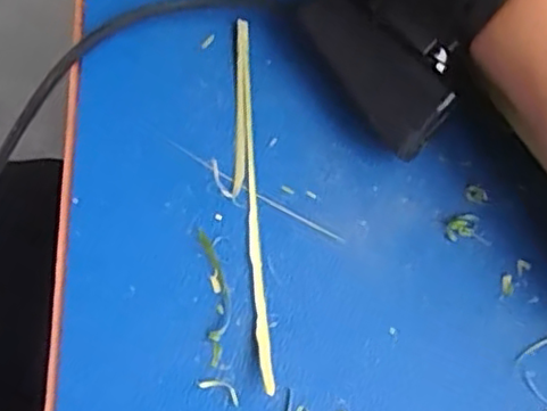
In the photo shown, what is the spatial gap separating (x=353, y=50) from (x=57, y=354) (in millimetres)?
159

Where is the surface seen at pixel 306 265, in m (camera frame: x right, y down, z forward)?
(0.013, 0.024, 0.283)

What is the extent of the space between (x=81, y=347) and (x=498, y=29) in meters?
0.185

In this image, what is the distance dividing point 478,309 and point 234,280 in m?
0.094

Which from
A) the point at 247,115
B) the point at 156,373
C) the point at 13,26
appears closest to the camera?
the point at 156,373

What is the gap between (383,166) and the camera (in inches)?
11.57

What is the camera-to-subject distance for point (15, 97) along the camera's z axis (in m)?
1.196

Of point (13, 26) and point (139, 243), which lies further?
point (13, 26)

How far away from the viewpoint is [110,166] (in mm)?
292

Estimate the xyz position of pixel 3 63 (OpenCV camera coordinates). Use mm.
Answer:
(-439, -231, 1201)

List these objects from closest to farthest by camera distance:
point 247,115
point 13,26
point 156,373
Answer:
1. point 156,373
2. point 247,115
3. point 13,26

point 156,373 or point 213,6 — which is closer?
point 156,373

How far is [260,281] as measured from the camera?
0.917 ft

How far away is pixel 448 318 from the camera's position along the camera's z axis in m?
0.278

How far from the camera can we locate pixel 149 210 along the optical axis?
285 mm

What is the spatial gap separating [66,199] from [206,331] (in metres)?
0.075

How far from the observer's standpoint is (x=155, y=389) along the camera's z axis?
26.6 centimetres

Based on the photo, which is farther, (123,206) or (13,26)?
(13,26)

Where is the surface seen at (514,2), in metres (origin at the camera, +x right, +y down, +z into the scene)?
(0.077, -0.065, 0.239)

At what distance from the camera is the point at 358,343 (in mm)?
275

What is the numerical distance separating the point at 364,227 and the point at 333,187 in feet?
0.066

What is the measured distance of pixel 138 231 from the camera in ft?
0.926

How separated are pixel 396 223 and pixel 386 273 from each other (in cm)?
2.1
